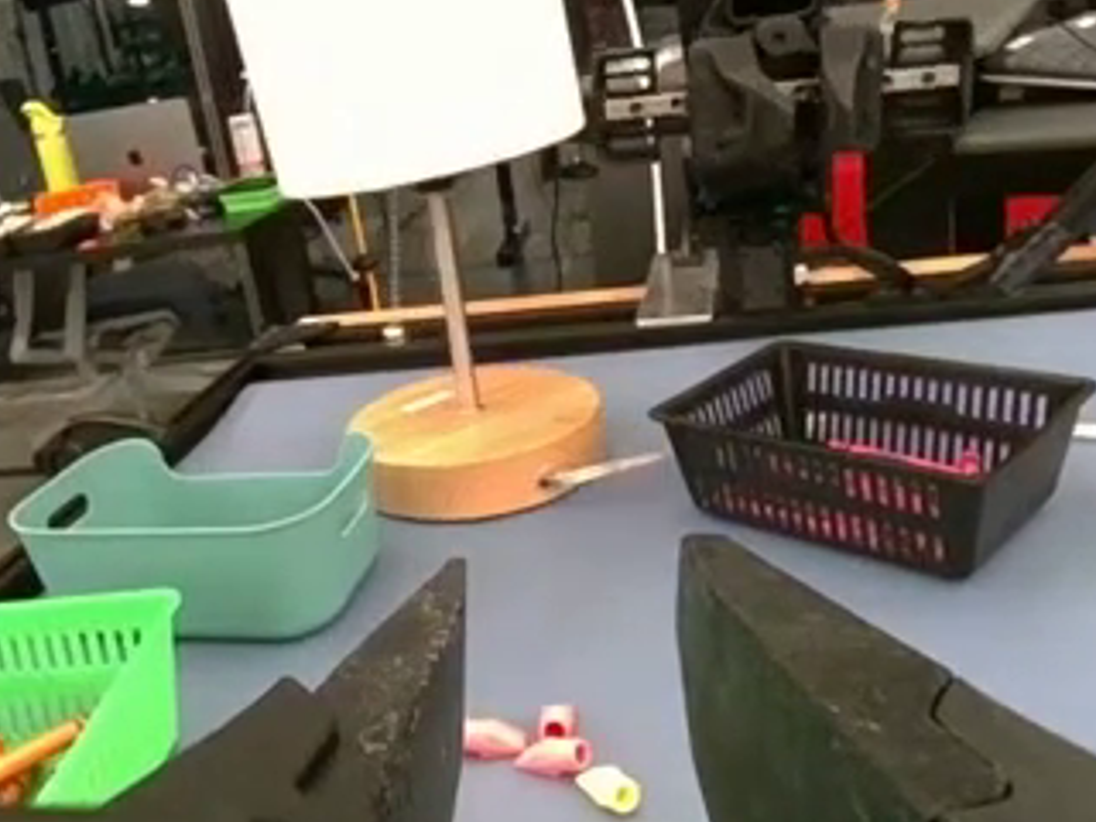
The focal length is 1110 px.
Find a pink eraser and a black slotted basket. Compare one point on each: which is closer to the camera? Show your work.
Pink eraser: at (559, 755), depth ≈ 36.0 cm
Black slotted basket: at (864, 491), depth ≈ 43.8 cm
Depths: 36.0 < 43.8
Answer: pink eraser
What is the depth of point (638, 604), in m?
0.454
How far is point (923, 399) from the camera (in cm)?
50.8
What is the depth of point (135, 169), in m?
2.634
